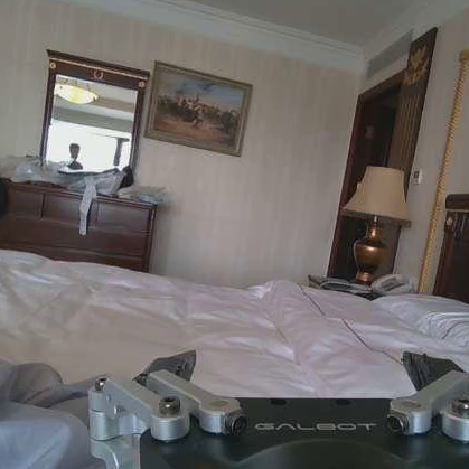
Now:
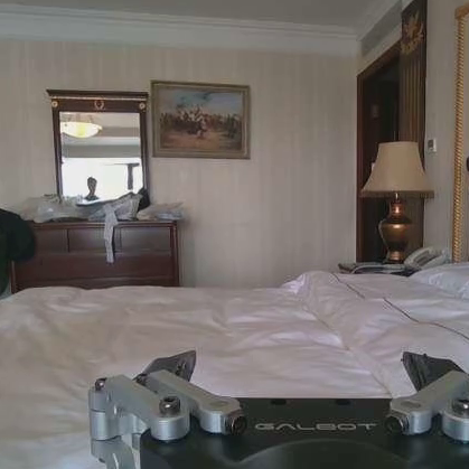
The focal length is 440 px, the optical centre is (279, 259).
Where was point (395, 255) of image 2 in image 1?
[364, 276]
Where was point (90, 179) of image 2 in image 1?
[73, 145]
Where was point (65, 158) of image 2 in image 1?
[54, 120]
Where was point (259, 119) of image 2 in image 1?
[256, 119]
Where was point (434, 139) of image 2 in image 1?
[420, 171]
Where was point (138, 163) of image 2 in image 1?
[128, 139]
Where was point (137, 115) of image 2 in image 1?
[135, 93]
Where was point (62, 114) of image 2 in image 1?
[58, 77]
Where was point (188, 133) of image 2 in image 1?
[183, 120]
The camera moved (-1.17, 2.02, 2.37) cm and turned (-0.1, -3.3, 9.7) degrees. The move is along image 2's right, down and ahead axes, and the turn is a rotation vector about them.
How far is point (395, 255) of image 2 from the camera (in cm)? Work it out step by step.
Same point in image 1: (364, 276)
Lens distortion: small
With the camera's turn undone = (364, 276) rotated by (0.1, 3.3, -9.7) degrees = (392, 259)
Disparity in y = 259 - 255 = 4 px, too small to triangulate
Estimated depth ≈ 269.1 cm
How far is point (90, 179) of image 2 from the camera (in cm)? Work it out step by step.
Same point in image 1: (73, 145)
Lens distortion: small
With the camera's turn undone = (73, 145) rotated by (0.1, 3.3, -9.7) degrees = (87, 180)
Disparity in x = 87 - 90 = -3 px, too small to triangulate
Estimated depth ≈ 351.3 cm
